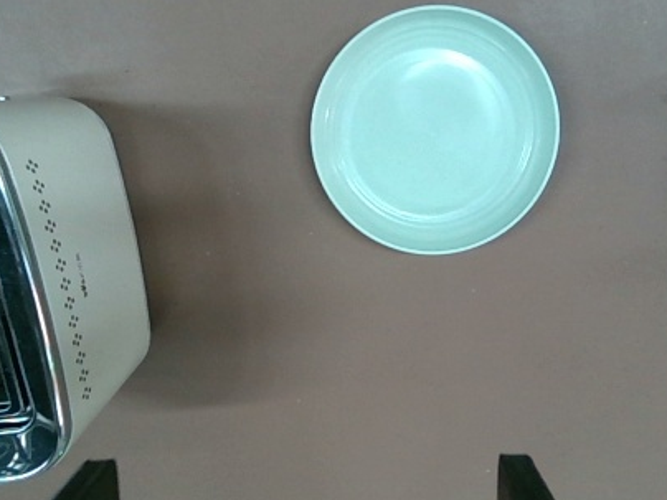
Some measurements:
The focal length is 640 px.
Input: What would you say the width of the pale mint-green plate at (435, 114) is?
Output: For the pale mint-green plate at (435, 114), the width is 0.201 m.
